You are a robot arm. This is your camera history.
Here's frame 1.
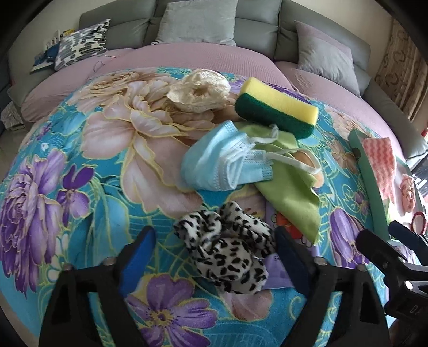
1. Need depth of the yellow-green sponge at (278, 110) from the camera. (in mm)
151 mm, roughly.
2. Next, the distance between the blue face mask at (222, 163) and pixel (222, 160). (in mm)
Best guess: 3 mm.
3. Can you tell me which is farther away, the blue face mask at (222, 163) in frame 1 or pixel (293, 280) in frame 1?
Probably the blue face mask at (222, 163) in frame 1.
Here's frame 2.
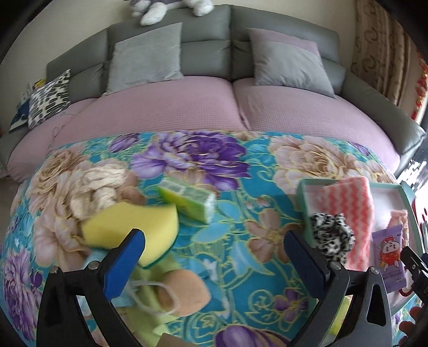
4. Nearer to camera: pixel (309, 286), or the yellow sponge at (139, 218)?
The closer one is pixel (309, 286).
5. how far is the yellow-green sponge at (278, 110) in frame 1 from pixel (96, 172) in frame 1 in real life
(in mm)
Roughly 210 mm in a straight line.
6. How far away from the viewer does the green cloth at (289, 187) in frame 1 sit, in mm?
About 145 mm from the camera.
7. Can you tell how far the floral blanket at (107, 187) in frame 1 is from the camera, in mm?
145 mm from the camera.
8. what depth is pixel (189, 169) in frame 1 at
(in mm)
Looks like 142 mm.
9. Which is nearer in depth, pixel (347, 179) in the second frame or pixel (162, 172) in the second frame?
Pixel (347, 179) in the second frame is closer to the camera.
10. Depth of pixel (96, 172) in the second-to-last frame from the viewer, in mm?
Maybe 150 mm.
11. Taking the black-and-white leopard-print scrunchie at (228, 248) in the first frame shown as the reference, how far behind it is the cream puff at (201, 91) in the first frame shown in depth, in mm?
It's 121 mm farther away.
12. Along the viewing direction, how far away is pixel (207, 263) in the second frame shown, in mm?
167 mm or so.
